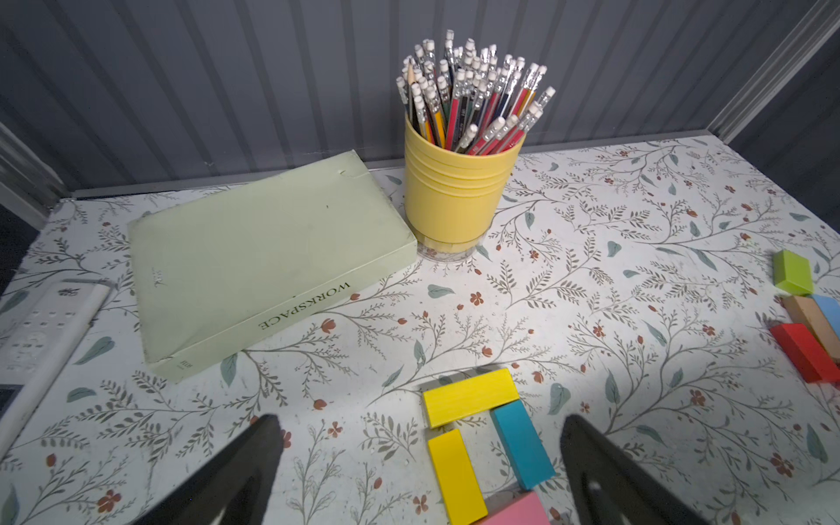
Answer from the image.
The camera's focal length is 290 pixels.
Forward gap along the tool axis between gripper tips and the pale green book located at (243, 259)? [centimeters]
about 21.6cm
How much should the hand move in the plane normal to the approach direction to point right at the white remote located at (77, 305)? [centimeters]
left 34.5cm, then down 8.2cm
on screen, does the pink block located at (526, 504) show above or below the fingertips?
below
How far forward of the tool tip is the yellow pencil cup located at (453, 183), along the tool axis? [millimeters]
about 208mm
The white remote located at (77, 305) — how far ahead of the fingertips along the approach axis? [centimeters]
about 18.3cm
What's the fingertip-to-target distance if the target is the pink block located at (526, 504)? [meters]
about 0.210m
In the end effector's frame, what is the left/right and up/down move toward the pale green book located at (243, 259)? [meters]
left 0.186m, then down 0.051m
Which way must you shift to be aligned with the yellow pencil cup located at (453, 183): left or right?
right
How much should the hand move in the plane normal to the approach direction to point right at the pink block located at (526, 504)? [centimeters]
right 8.6cm, then down 18.1cm
